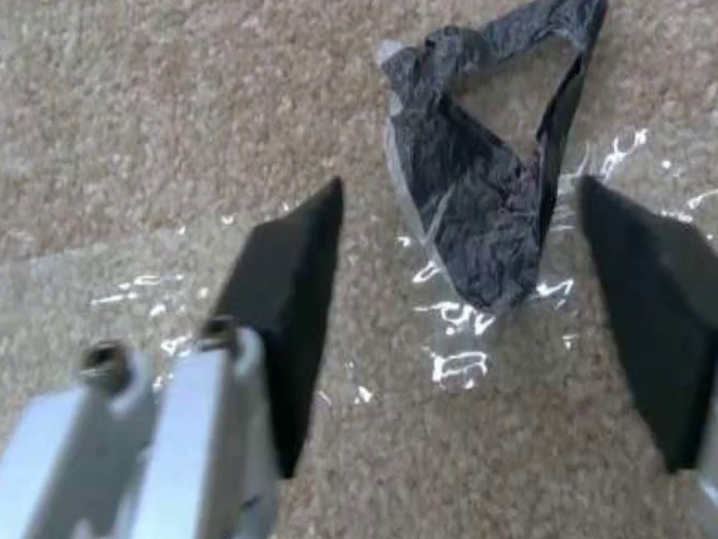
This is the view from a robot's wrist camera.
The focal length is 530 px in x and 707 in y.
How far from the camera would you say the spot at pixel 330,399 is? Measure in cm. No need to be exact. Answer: The depth of the spot at pixel 330,399 is 14 centimeters.
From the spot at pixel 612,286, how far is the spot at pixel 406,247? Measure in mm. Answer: Measured in 3D, the distance from the spot at pixel 612,286 to the spot at pixel 406,247 is 52 millimeters.
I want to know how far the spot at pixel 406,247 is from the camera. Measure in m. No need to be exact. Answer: The z-distance from the camera to the spot at pixel 406,247 is 0.14 meters.
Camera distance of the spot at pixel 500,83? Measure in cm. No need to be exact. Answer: The depth of the spot at pixel 500,83 is 13 centimeters.
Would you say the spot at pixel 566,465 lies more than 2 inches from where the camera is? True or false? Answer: true
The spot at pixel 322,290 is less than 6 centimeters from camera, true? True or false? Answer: false
